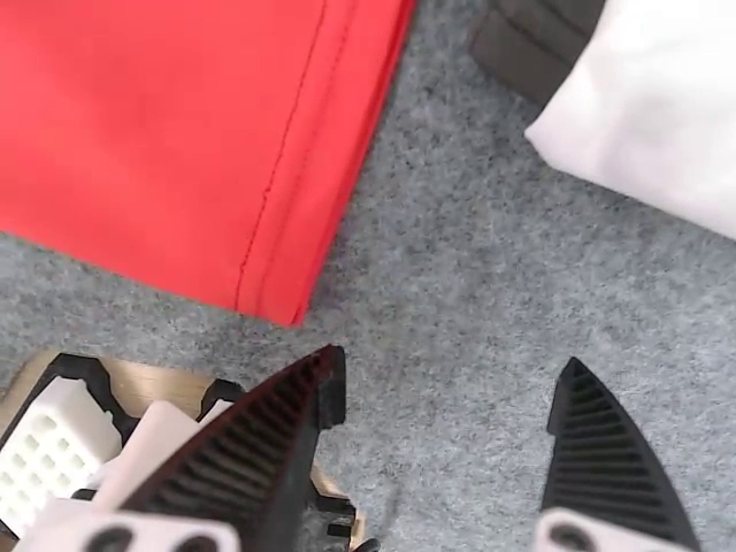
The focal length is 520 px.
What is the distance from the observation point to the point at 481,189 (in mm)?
148

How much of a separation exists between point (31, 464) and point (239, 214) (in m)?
0.11

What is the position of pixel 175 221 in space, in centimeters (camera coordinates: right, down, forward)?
(-6.0, -1.6, 15.4)

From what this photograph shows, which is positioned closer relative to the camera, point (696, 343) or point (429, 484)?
point (696, 343)

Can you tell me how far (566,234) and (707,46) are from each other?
0.07 m

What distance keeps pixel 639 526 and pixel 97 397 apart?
17.3 cm

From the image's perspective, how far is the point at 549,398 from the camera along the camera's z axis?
17.7 centimetres

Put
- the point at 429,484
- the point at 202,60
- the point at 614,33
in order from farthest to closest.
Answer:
the point at 429,484 > the point at 202,60 > the point at 614,33

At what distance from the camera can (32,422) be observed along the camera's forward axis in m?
0.17

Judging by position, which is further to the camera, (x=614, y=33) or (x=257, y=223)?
(x=257, y=223)

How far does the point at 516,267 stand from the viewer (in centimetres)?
15.7

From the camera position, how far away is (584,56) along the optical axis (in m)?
0.10

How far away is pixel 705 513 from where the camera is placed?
19.7 cm

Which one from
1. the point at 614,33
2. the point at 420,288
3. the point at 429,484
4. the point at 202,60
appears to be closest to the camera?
the point at 614,33

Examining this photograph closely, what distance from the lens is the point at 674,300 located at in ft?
0.53

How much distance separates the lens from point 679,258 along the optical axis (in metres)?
0.15

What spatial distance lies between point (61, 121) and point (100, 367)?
3.35 inches

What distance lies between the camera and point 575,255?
0.508 feet

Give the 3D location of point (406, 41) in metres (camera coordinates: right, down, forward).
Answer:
(0.007, -0.060, 0.133)

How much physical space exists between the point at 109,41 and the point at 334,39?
0.06m

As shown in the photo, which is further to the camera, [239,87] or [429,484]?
[429,484]

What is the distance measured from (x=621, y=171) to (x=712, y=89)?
25 mm

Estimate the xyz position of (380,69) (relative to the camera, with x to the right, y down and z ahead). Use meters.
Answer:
(0.001, -0.053, 0.134)
